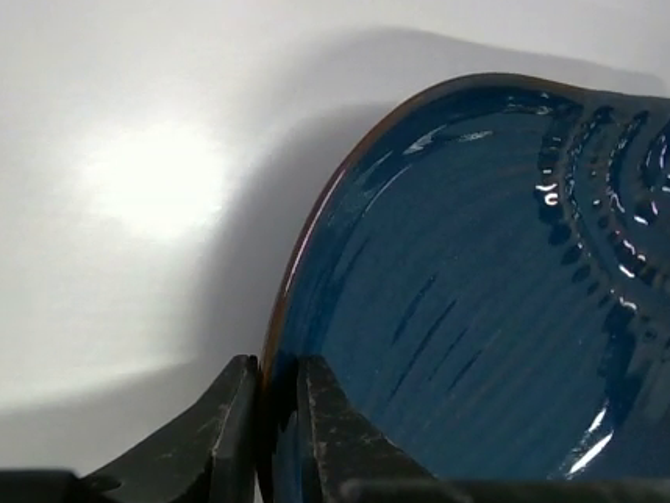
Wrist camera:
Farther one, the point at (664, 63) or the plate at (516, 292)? The point at (664, 63).
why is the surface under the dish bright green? it's not green, the surface is white.
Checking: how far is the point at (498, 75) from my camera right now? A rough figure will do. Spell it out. One hundred eighty-four millimetres.
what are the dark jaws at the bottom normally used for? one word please gripping
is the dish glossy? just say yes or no yes
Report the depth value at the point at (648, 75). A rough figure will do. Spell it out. Two hundred thirty-five millimetres.
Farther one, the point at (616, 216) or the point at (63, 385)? The point at (616, 216).
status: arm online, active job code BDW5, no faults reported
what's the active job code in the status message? it's BDW5
